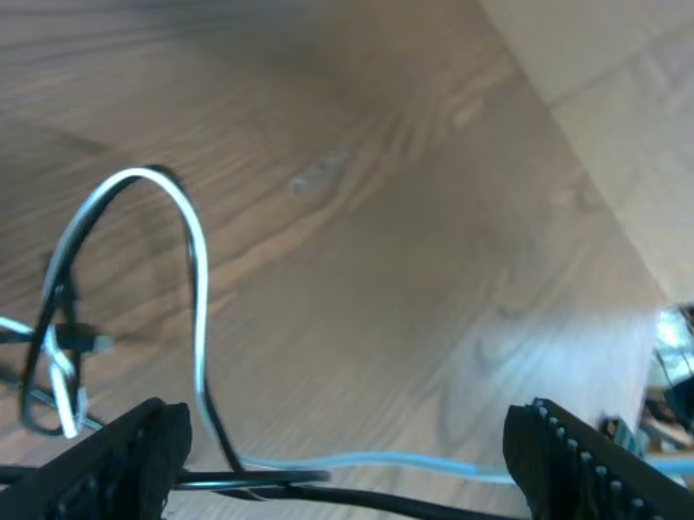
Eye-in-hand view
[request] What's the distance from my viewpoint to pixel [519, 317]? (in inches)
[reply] About 20.8 in.
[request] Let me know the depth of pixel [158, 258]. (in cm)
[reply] About 31.1 cm.
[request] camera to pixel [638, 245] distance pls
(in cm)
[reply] About 78.2 cm.
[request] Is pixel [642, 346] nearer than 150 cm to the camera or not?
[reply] Yes.
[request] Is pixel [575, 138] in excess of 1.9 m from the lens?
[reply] No.
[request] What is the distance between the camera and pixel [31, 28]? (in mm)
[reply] About 310 mm.
